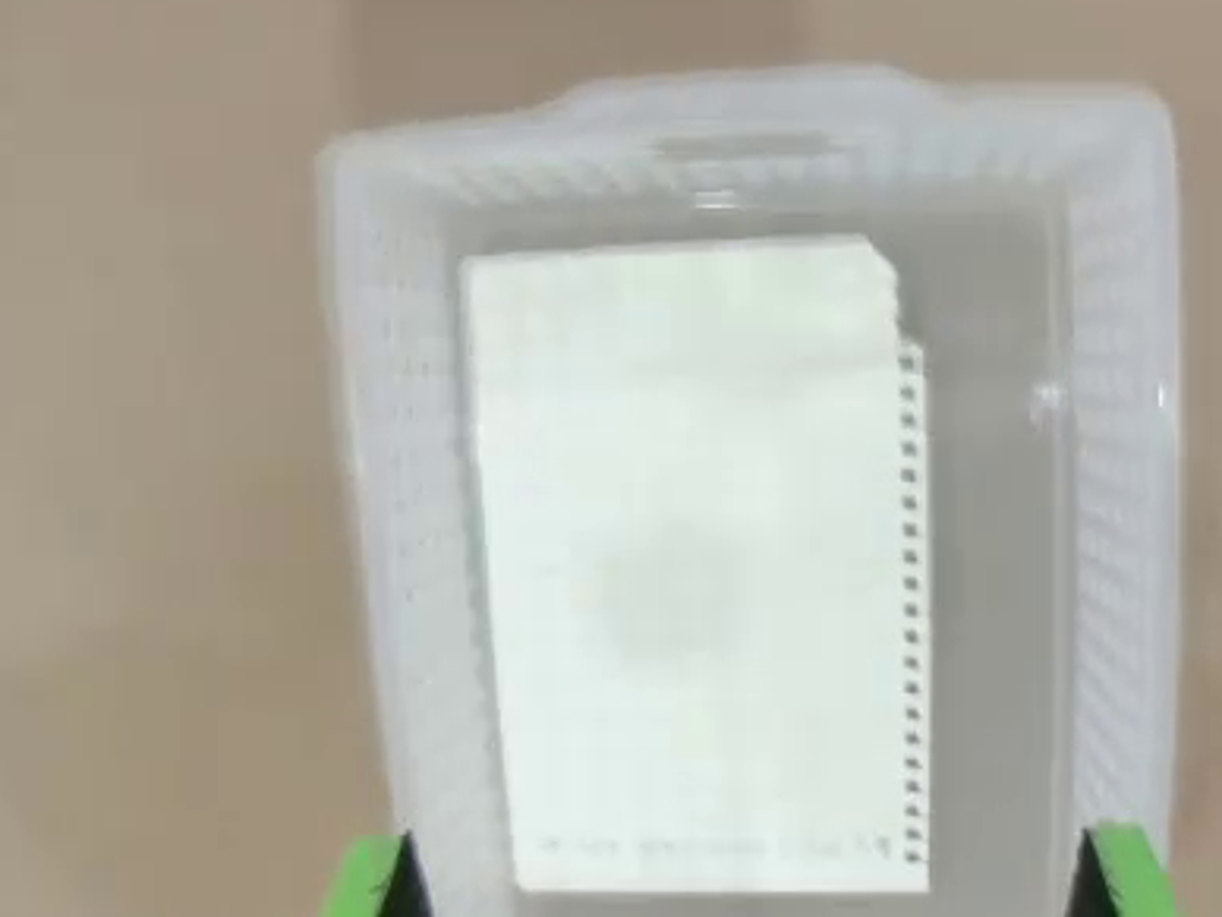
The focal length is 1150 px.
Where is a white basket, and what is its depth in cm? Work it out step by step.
Position in the image: (385, 543)
Edge pixels: (370, 622), (1176, 622)
Apparent size = 1176 - 370 = 806 px
True size ≈ 21.2 cm
Depth = focal length * true size / apparent size = 1150 * 21.2 / 806 = 30.2 cm
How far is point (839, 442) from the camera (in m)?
0.350
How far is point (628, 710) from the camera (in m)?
0.367
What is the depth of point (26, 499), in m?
0.360
